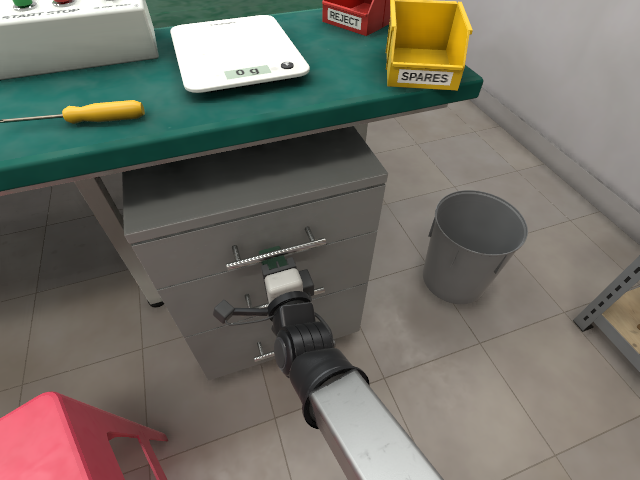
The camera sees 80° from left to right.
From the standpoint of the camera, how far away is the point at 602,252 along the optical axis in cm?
130.5

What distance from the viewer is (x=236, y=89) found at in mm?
518

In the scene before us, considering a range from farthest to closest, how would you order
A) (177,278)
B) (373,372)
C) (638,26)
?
(638,26) > (373,372) > (177,278)

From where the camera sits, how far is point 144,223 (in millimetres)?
560

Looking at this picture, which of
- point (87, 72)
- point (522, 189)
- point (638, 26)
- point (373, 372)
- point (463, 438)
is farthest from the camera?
point (522, 189)

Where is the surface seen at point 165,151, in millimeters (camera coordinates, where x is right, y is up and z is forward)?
(-184, 105, 455)

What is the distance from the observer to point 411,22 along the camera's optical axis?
57.1 cm

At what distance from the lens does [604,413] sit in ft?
3.16

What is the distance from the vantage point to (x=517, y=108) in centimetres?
169.5

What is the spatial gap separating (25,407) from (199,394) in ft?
1.61

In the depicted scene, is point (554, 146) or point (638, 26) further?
point (554, 146)

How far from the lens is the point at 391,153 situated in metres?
1.66

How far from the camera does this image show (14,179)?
418mm

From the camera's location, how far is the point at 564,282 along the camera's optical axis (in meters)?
1.22

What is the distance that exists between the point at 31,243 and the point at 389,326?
1.23 m

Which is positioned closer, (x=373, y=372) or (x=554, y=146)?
(x=373, y=372)

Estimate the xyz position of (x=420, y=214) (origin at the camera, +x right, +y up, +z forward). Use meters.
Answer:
(0.372, 0.094, 1.417)

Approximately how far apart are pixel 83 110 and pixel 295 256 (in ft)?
1.31

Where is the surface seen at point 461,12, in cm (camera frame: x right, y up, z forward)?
(19.4, 31.1, 52.3)

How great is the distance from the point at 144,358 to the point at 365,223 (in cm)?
74.6

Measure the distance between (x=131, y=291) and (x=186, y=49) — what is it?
863mm

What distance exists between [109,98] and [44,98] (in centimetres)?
8.4

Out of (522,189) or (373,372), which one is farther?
(522,189)
